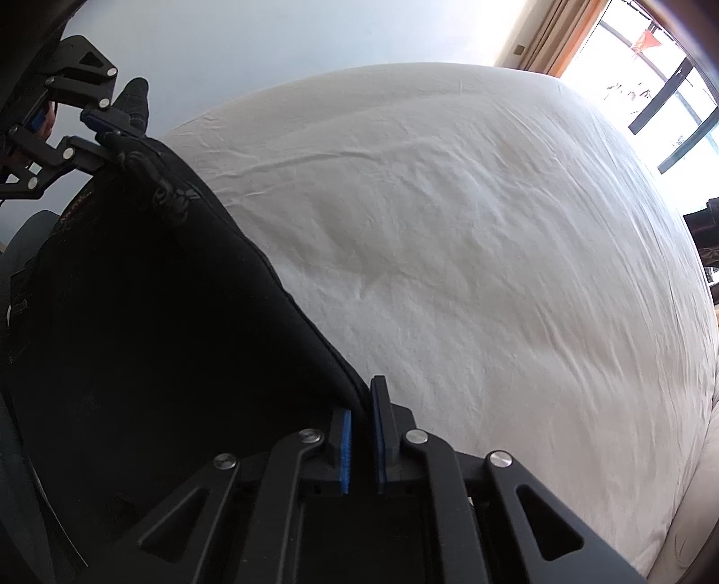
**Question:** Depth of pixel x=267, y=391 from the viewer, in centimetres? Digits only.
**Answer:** 16.2

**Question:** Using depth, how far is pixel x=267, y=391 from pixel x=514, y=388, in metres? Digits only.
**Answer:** 0.187

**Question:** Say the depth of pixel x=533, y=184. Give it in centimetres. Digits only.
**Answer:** 25.3

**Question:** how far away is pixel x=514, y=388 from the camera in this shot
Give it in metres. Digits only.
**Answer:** 0.197

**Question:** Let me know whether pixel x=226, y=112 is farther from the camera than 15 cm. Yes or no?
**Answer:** Yes.

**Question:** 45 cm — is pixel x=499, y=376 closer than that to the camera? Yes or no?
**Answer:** Yes.

